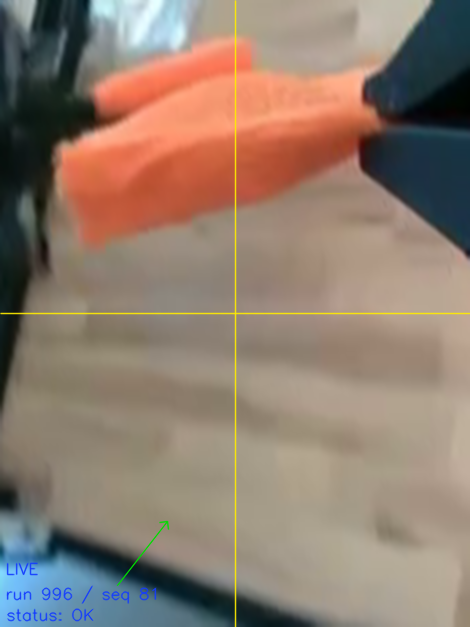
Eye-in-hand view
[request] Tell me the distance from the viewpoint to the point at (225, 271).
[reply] 64.6 centimetres
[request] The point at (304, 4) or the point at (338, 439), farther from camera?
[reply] The point at (304, 4)
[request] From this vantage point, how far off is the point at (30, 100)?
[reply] 56.7 centimetres
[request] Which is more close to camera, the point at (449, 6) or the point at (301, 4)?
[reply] The point at (449, 6)
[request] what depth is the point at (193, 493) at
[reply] 62.5 centimetres
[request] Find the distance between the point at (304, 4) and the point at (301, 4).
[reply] 0.3 centimetres
